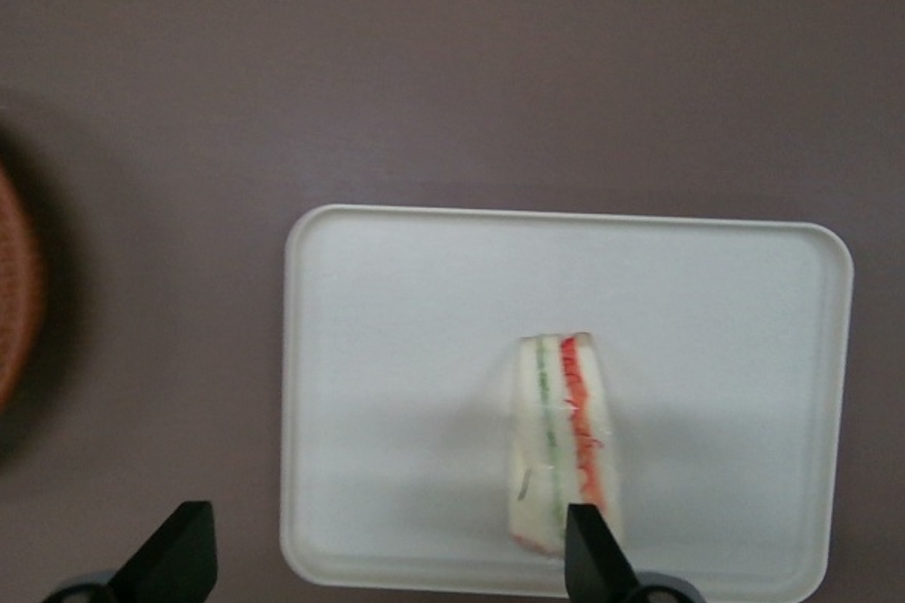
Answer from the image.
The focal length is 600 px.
Laterally, the sandwich lies away from the gripper tips by 92 millimetres right.
In the gripper's forward direction, the gap from the tips to the sandwich measures 220 millimetres.
Depth-wise, along the approach, the tray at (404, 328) lies in front of the fingers by 252 millimetres.
The TCP, moving up or down in the tool frame to center on the tray, needs to go 5 millimetres up.
